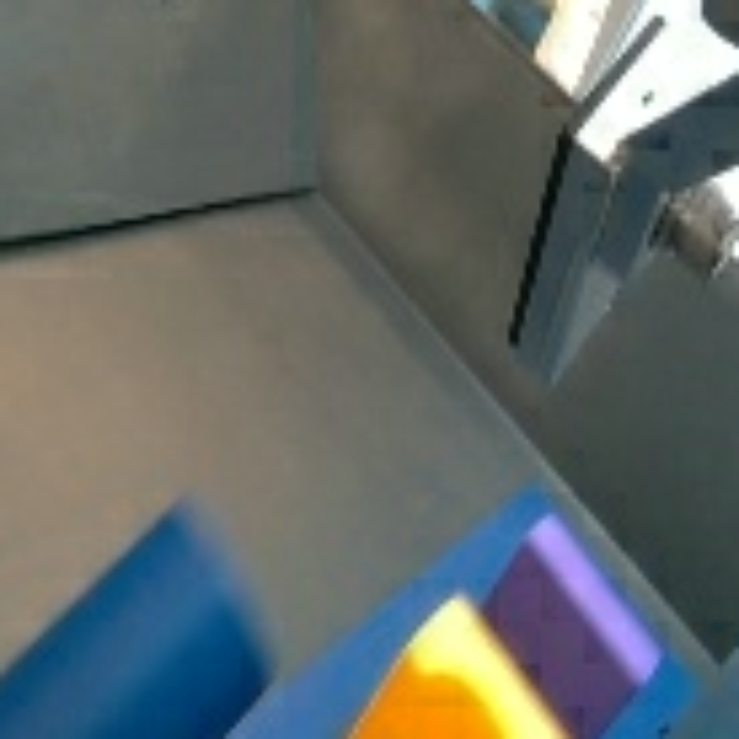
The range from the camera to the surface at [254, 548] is 15 in.
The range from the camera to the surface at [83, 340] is 16 in.
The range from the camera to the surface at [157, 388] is 16 in.
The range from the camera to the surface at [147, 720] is 7 in.
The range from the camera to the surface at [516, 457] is 22 in.
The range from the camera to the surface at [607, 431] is 22 in.
